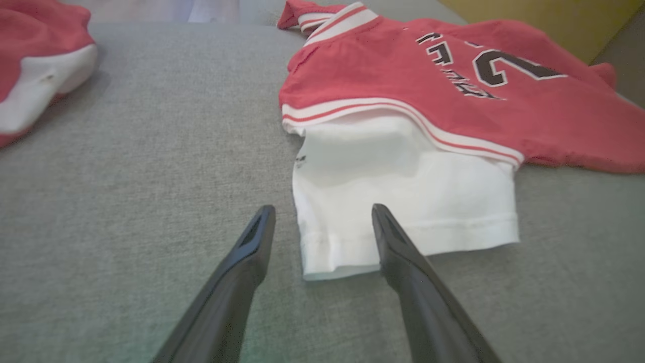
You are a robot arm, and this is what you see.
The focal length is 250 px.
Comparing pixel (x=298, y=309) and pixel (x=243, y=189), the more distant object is pixel (x=243, y=189).
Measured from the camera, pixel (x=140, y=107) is 14.5 centimetres away.
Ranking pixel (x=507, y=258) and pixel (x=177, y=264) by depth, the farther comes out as pixel (x=507, y=258).
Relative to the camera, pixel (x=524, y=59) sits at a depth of 23.0 centimetres.
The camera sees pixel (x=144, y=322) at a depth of 8.4 centimetres.
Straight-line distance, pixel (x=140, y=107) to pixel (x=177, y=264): 10.7 centimetres.
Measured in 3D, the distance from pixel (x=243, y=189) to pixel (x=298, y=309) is 6.1 centimetres.
